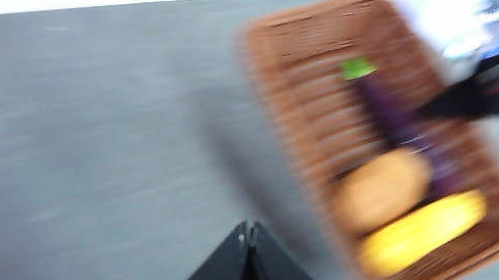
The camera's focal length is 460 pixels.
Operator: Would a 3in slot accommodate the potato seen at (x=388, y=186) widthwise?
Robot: yes
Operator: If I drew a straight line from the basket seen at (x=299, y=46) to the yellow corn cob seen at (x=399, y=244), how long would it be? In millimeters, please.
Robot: 245mm
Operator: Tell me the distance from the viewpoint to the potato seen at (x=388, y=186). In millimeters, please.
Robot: 423mm
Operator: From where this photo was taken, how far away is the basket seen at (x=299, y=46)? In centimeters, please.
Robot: 52.6cm
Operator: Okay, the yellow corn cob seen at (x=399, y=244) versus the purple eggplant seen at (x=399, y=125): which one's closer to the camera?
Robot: the yellow corn cob
